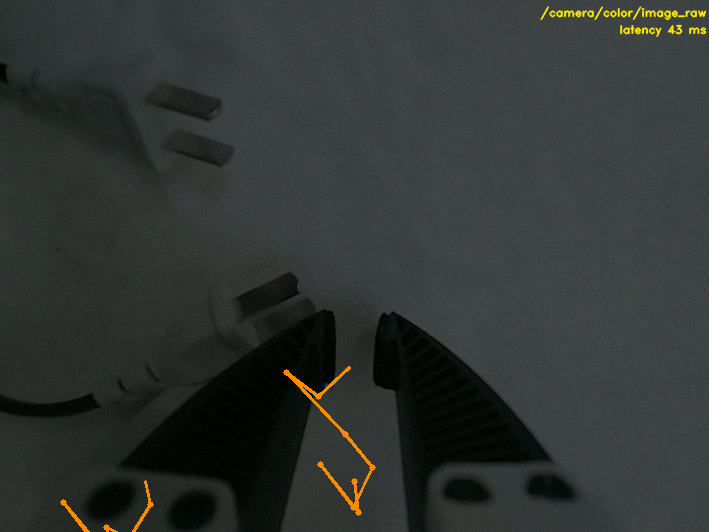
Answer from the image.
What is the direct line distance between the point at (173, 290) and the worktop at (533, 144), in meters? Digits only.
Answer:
0.112
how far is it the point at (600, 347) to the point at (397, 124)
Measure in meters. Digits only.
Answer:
0.089
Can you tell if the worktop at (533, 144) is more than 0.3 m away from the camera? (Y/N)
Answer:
N
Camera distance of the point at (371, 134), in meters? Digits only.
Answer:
0.141
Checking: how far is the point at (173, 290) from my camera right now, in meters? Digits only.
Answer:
0.146
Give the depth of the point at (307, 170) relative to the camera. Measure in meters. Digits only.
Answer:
0.142
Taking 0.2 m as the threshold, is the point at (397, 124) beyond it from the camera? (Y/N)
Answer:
N
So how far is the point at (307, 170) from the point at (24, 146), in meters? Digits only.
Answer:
0.079
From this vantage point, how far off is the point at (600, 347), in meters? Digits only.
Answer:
0.149
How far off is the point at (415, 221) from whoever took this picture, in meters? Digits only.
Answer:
0.144
